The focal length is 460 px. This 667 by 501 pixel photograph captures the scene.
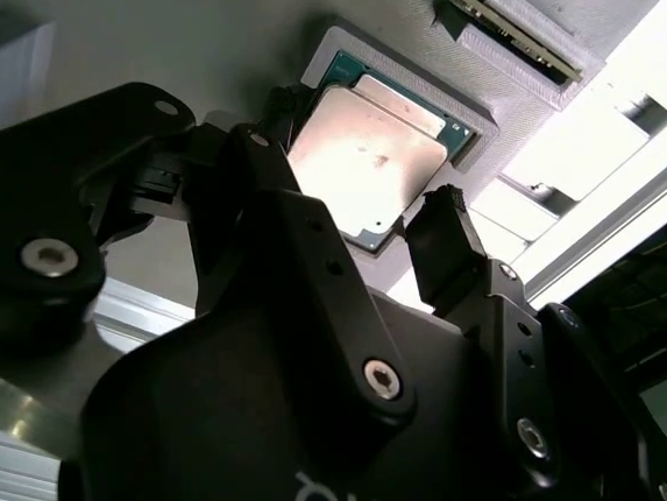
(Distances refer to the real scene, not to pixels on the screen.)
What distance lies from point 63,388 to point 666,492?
103mm

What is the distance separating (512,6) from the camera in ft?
0.33

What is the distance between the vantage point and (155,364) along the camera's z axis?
6.3 cm

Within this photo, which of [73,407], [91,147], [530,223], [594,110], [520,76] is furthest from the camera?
[530,223]

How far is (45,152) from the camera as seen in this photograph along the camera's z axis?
7.9 cm

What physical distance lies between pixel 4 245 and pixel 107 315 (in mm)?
169

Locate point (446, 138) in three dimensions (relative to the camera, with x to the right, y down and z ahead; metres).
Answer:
(0.033, -0.033, 0.137)

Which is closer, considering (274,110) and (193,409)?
(193,409)

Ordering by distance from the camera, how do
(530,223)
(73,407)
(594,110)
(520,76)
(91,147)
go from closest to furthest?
(73,407)
(91,147)
(520,76)
(594,110)
(530,223)

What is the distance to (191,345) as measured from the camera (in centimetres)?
6.8

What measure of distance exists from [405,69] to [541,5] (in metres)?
0.04

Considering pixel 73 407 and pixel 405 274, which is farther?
pixel 405 274

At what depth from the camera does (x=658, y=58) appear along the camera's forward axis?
0.459 ft

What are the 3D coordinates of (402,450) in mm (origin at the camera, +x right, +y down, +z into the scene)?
(10, 30, 69)

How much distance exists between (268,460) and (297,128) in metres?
0.10

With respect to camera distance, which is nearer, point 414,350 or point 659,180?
point 414,350

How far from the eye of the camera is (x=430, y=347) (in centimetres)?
9.1

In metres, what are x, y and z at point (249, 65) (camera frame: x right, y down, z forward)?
(-0.025, -0.054, 0.135)

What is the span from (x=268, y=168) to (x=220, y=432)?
6.3 centimetres

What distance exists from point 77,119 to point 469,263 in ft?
0.33

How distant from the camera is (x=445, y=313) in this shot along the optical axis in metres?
0.13

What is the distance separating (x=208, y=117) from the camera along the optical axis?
12.6 centimetres

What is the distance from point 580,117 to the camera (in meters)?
0.15
